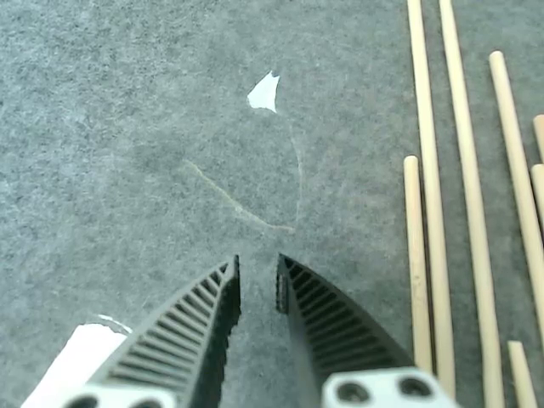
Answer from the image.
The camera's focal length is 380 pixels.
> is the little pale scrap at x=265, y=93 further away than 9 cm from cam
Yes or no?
yes
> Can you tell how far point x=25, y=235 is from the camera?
It's 16.3 cm away.
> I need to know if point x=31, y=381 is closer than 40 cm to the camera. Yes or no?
yes
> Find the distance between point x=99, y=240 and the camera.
Point x=99, y=240 sits about 16.2 cm away.
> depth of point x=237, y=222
Maybe 16.2 cm.
